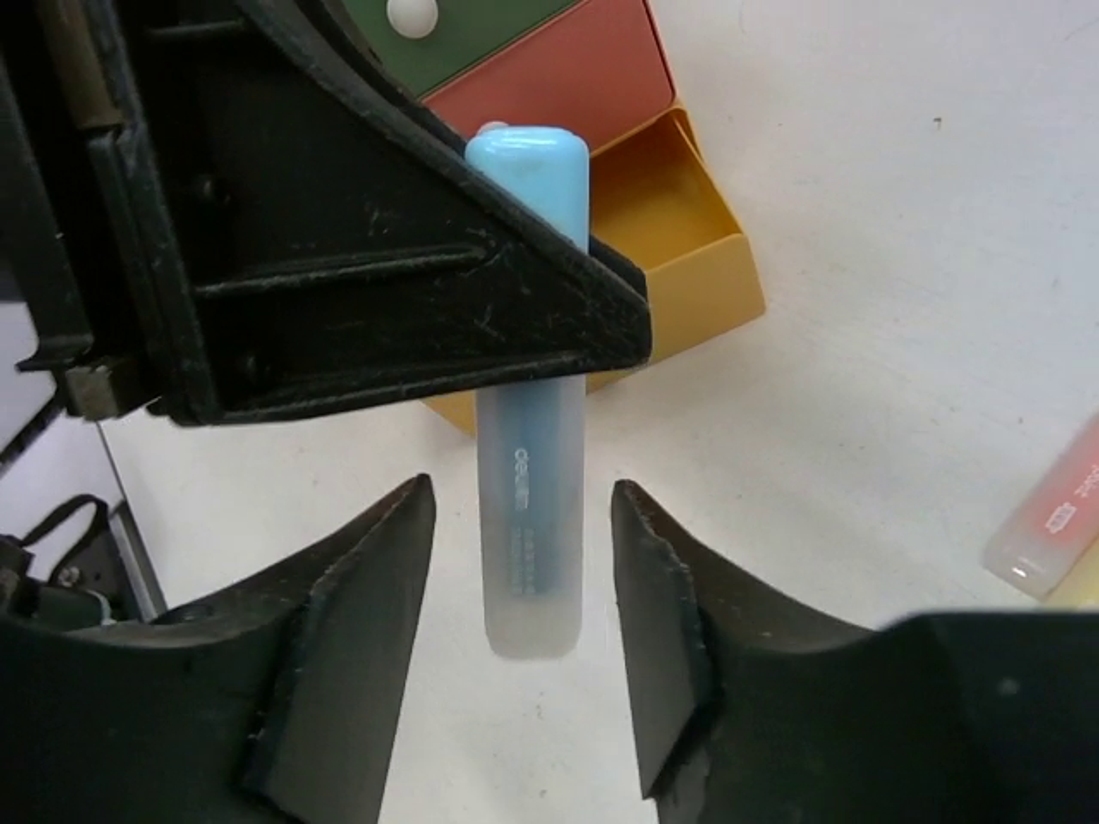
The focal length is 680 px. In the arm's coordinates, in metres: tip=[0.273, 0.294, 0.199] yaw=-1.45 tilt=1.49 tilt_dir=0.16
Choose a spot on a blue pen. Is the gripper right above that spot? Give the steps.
Blue pen: pixel (528, 421)
Going straight down, the gripper lands at: (521, 497)
Offset right in the picture ≈ 0.010 m
Offset up in the picture ≈ 0.007 m
Picture right, in the arm's axes = (cos(yaw), sin(yaw)) = (cos(-1.45), sin(-1.45)) = (0.121, -0.993)
Picture up, in the arm's axes = (-sin(yaw), cos(yaw)) = (0.993, 0.121)
Move = offset right * picture right + offset up * picture up = 0.010 * (0.121, -0.993) + 0.007 * (0.993, 0.121) = (0.008, -0.009) m
New position = tip + move = (0.273, 0.294) + (0.008, -0.009) = (0.281, 0.285) m
Distance to move = sqrt(0.008^2 + (-0.009)^2) = 0.012 m
Lined up (within 0.02 m)? 0.012 < 0.02, so yes
